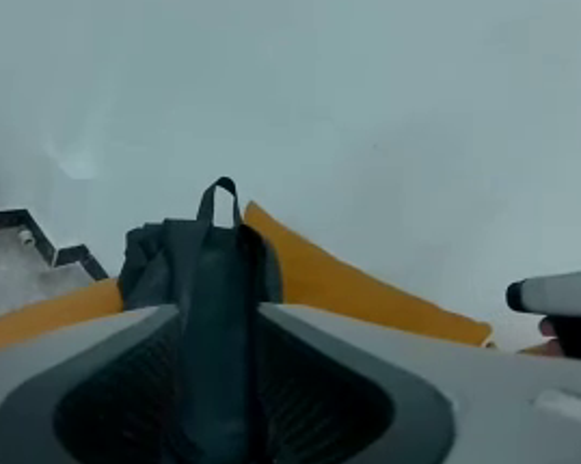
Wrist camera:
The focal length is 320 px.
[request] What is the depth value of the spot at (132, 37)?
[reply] 35.7 inches
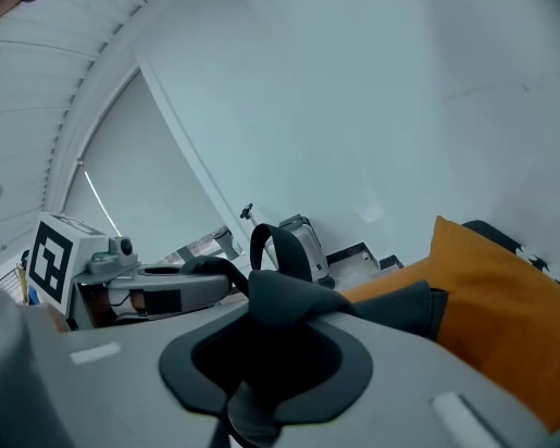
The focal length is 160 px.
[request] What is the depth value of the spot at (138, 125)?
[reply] 47.9 inches
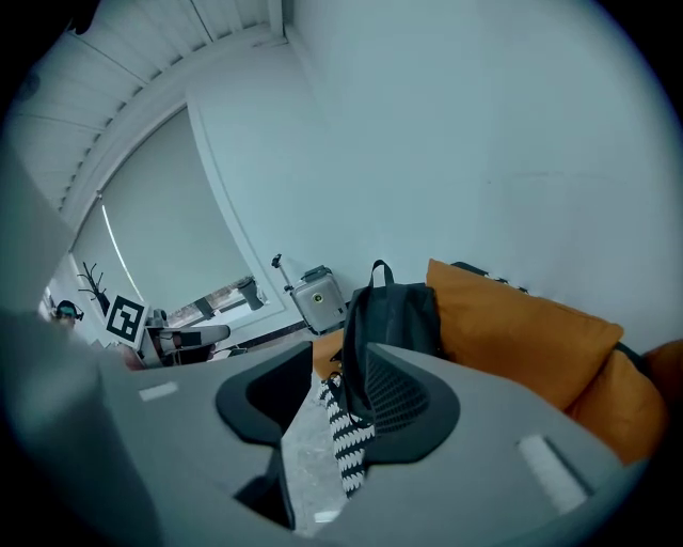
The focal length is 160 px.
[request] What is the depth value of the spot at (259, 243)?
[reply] 49.9 inches
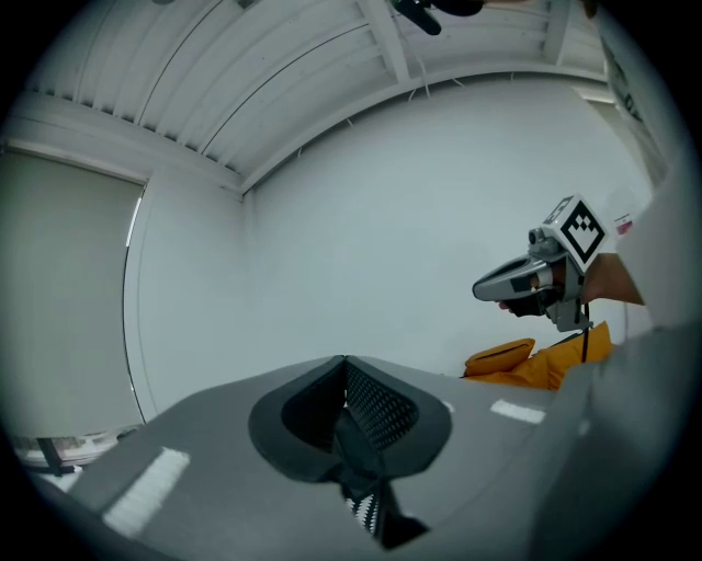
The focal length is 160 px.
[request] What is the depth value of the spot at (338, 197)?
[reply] 47.8 inches
